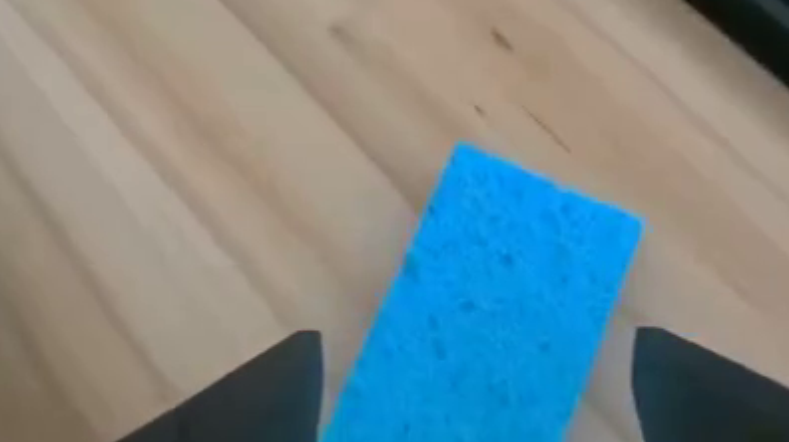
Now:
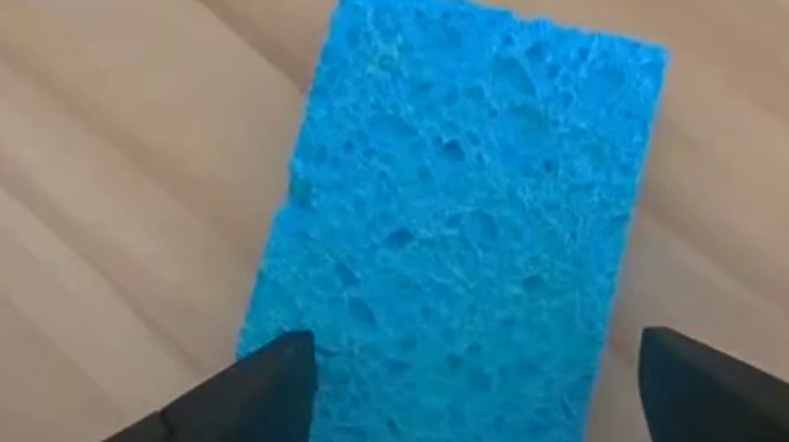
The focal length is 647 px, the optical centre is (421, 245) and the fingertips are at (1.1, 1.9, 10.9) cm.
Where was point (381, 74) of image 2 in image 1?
[471, 208]
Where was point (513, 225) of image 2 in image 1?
[537, 311]
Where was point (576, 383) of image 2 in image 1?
[562, 413]
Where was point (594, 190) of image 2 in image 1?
[588, 298]
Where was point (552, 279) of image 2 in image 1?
[557, 347]
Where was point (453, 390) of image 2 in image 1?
[488, 404]
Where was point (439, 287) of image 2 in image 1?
[487, 341]
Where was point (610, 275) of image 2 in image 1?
[591, 347]
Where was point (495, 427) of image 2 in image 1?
[510, 431]
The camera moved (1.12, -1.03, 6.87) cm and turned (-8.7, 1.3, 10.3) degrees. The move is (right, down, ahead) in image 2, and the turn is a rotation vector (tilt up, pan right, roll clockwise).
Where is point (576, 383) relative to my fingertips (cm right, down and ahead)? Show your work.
Same point in image 1: (562, 413)
Lens distortion: small
With the camera's turn undone = (562, 413) rotated by (8.7, -1.3, -10.3) degrees = (562, 286)
Parallax in y = 286 − 383 = -97 px
Pixels from centre = 286 − 245 = 41 px
Depth = (focal length × move down − pixels from centre × move ahead) ÷ parallax = (647 × (-1.03) − 41 × 6.87) ÷ (-97) = (-666.41 − 281.67) ÷ (-97) = -948.08 ÷ (-97) = 9.8 cm
Right of the camera = (x − centre x) × depth ÷ focal length = (576 − 421) × 9.8 ÷ 647 = 2.3 cm
Down from the camera = (y − centre y) × depth ÷ focal length = (383 − 245) × 9.8 ÷ 647 = 2.1 cm
From the fingertips = (right, down, depth) − fingertips = (2.3, 2.1, 9.8) − (1.1, 1.9, 10.9) = (1.2, 0.2, -1.1) cm
Between the fingers? yes
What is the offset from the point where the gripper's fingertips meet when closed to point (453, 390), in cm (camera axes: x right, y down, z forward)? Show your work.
Same point in image 1: (488, 404)
Lens distortion: small
With the camera's turn undone = (488, 404) rotated by (8.7, -1.3, -10.3) degrees = (490, 290)
Parallax in y = 290 − 390 = -100 px
Pixels from centre = 290 − 245 = 45 px
Depth = (focal length × move down − pixels from centre × move ahead) ÷ parallax = (647 × (-1.03) − 45 × 6.87) ÷ (-100) = (-666.41 − 309.15) ÷ (-100) = -975.56 ÷ (-100) = 9.8 cm
Right of the camera = (x − centre x) × depth ÷ focal length = (453 − 421) × 9.8 ÷ 647 = 0.5 cm
Down from the camera = (y − centre y) × depth ÷ focal length = (390 − 245) × 9.8 ÷ 647 = 2.2 cm
From the fingertips = (right, down, depth) − fingertips = (0.5, 2.2, 9.8) − (1.1, 1.9, 10.9) = (-0.6, 0.3, -1.1) cm
Between the fingers? yes
